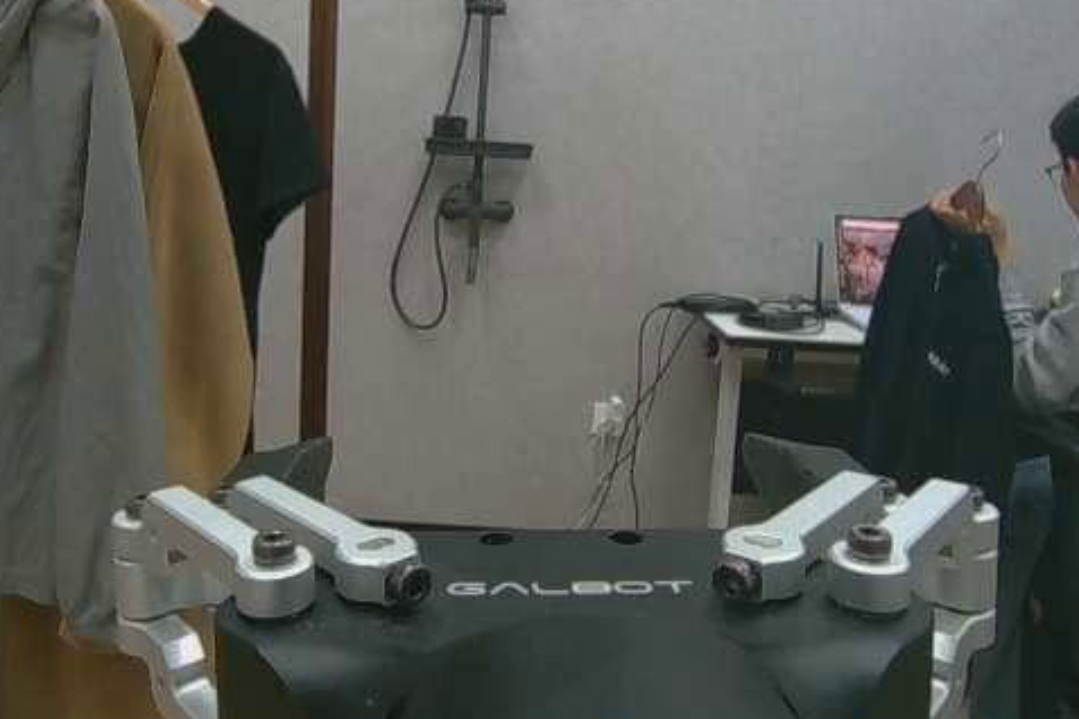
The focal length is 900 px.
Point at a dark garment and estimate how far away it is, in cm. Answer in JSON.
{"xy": [935, 383], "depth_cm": 153.0}
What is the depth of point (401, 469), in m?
2.538
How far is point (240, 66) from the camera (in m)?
1.166
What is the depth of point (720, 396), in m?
2.262
